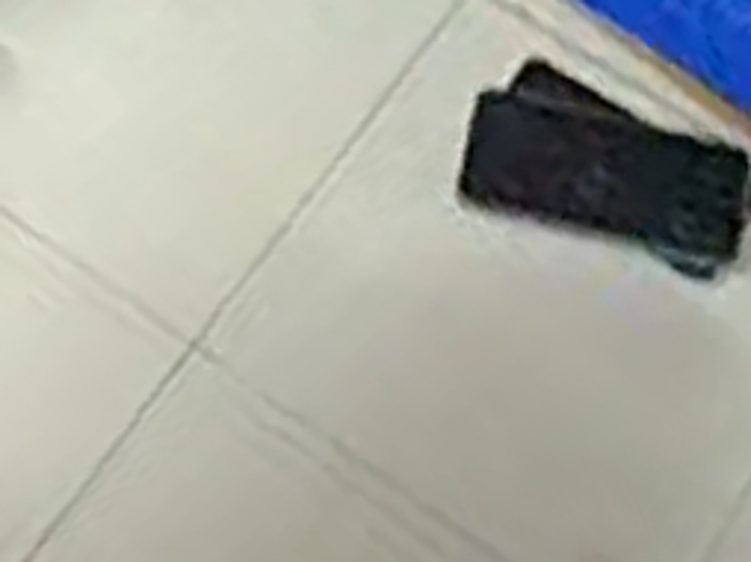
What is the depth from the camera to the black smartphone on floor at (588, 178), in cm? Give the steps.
Edges: (464, 141), (750, 212)
True size parallel to the image plane: about 17.6 cm
Apparent size = sqrt((750 - 464)^2 + (212 - 141)^2) = 295 px
Focal length: about 1990 px
Distance = focal length * true size / apparent size = 1990 * 17.6 / 295 = 118.7 cm
